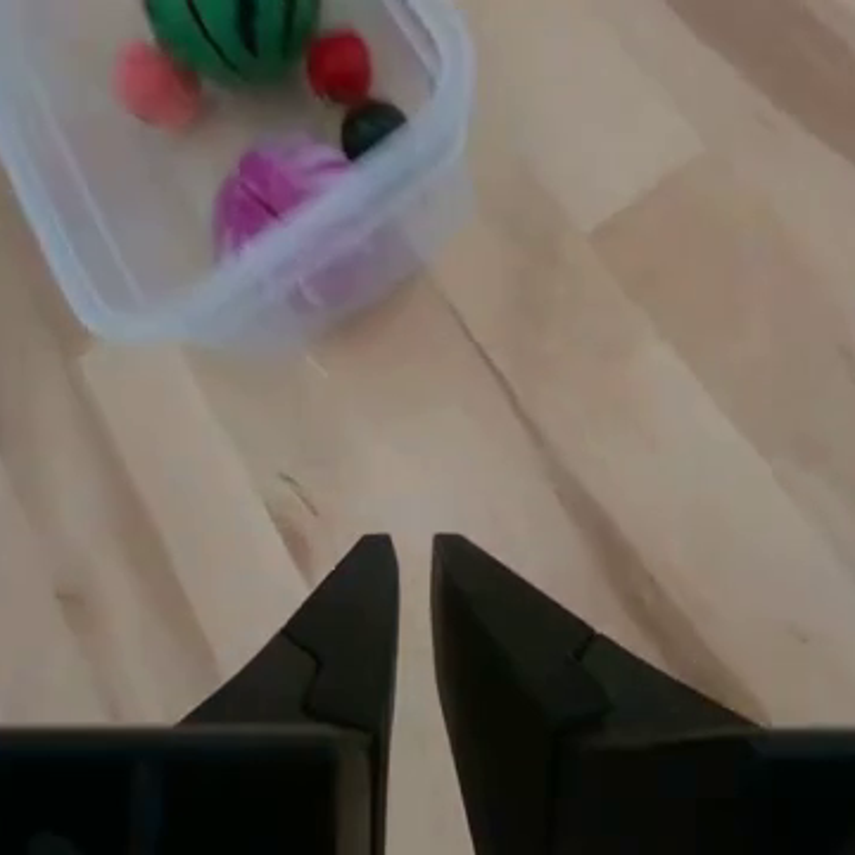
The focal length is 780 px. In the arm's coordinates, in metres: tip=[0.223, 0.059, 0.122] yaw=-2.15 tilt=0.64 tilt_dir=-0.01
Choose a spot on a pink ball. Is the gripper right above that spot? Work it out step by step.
Pink ball: at (157, 86)
Spot straight below the gripper: (558, 567)
Error right in the picture ≈ -0.135 m
Error up in the picture ≈ 0.176 m
Picture right, in the arm's axes = (cos(yaw), sin(yaw)) = (cos(-2.15), sin(-2.15)) = (-0.547, -0.837)
Picture up, in the arm's axes = (-sin(yaw), cos(yaw)) = (0.837, -0.547)
Move = error right × picture right + error up × picture up = -0.135 × (-0.547, -0.837) + 0.176 × (0.837, -0.547) = (0.221, 0.017) m
New position = tip + move = (0.223, 0.059) + (0.221, 0.017) = (0.444, 0.076) m
Length of the move = √(0.221² + 0.017²) = 0.222 m
Lined up (within 0.02 m)? 0.222 ≥ 0.02, so no
